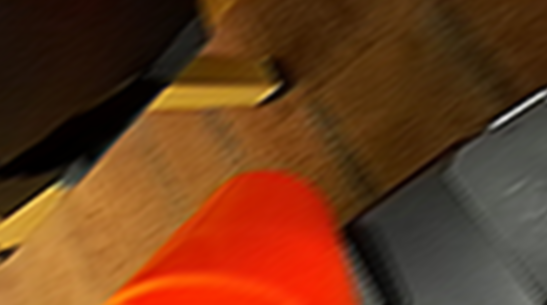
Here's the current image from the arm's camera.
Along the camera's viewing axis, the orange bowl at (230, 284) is 9.6cm out.
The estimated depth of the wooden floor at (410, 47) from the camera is 79.1cm.
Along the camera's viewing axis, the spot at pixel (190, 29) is 15.6cm out.
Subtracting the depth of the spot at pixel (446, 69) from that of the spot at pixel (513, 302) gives -28.4cm.
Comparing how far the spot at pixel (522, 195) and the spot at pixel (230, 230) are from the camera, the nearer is the spot at pixel (230, 230).
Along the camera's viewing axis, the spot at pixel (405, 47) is 79.5cm out.
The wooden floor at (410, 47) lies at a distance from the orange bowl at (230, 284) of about 78.5cm.
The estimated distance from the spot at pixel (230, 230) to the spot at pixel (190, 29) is 8.2cm.
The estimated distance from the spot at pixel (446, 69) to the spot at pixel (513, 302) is 44.1cm.
